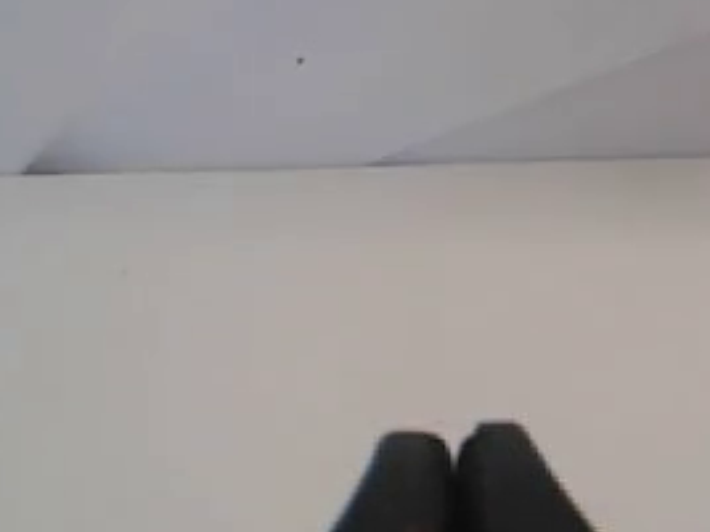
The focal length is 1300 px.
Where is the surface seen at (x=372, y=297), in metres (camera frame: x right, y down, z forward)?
(0.008, 0.015, 0.605)

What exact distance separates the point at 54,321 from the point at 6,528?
5.27 inches

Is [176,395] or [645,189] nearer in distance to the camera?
[176,395]

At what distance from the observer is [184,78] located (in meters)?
0.678

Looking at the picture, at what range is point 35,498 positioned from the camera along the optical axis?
1.562 ft

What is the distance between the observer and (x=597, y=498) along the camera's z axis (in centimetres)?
48.0

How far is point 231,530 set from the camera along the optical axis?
462 millimetres

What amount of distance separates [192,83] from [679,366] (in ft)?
0.954

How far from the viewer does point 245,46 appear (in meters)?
0.674

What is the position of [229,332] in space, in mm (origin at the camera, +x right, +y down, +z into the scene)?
(-55, 29, 576)

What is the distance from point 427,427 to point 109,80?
0.270 metres

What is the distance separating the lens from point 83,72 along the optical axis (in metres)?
0.667

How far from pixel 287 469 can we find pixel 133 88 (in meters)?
0.264

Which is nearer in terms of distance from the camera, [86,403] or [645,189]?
[86,403]

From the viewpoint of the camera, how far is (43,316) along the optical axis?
22.91 inches

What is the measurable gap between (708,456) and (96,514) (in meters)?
0.231

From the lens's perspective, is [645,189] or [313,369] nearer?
[313,369]

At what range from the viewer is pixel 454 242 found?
65.8cm

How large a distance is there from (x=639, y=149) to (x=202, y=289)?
29.2cm

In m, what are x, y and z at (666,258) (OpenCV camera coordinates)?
(0.157, -0.004, 0.651)

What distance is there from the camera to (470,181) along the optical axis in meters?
0.721
